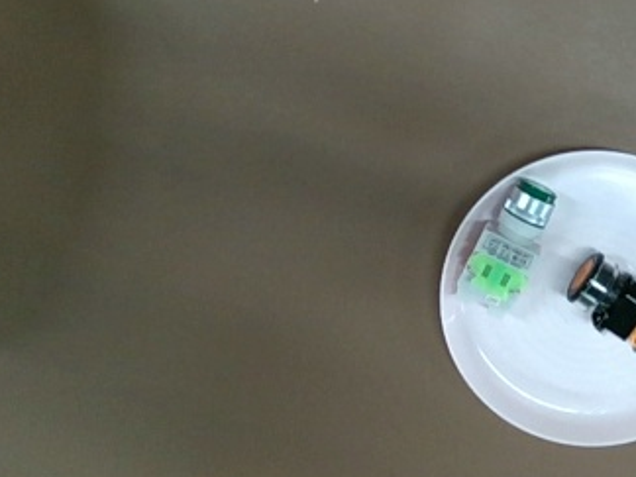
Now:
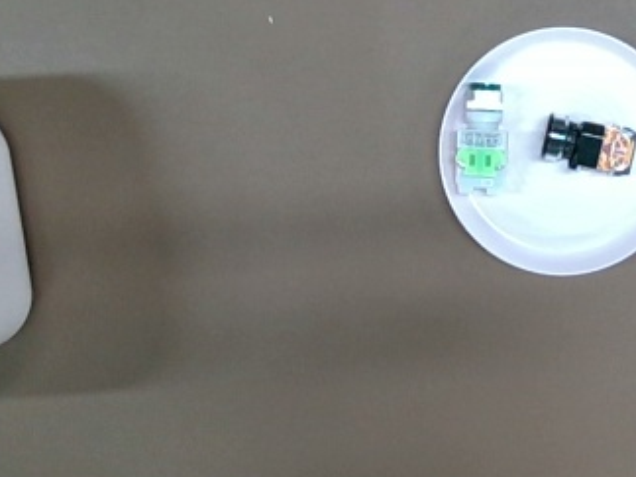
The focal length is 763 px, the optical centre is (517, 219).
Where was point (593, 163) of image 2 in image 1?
[624, 334]
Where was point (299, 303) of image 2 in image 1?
[219, 333]
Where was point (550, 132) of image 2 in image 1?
[592, 278]
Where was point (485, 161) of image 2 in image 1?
[501, 279]
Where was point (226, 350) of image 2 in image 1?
[113, 349]
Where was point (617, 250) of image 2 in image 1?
[610, 429]
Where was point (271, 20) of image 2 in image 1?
out of view
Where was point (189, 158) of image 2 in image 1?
[153, 115]
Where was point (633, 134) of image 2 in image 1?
out of view
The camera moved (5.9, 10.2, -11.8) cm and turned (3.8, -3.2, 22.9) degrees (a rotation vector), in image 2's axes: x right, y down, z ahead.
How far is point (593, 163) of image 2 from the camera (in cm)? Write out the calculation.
Match in image 1: (624, 334)
Lens distortion: small
Without the rotation = (624, 334) rotated by (-3.8, 3.2, -22.9) degrees = (715, 326)
Shift in y = 326 - 163 = 163 px
Pixels from centre = 326 - 219 = 107 px
Depth = (focal length · move down - pixels from centre · move ahead) / shift = (763 · 10.2 - 107 · (-11.8)) / 163 = (7782.6 - (-1262.6)) / 163 = 9045.2 / 163 = 55.5 cm
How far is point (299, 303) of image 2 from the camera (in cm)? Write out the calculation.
Match in image 1: (219, 333)
Lens distortion: small
Without the rotation = (219, 333) rotated by (-3.8, 3.2, -22.9) degrees = (339, 481)
Shift in y = 481 - 303 = 178 px
Pixels from centre = 481 - 219 = 262 px
Depth = (focal length · move down - pixels from centre · move ahead) / shift = (763 · 10.2 - 262 · (-11.8)) / 178 = (7782.6 - (-3091.6)) / 178 = 10874.2 / 178 = 61.1 cm
